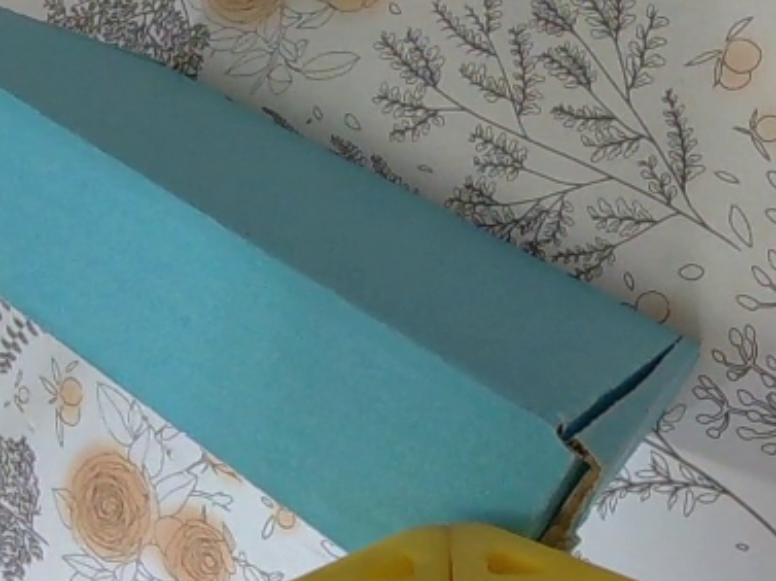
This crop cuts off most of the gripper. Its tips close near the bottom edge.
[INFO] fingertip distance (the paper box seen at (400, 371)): 2.3 cm
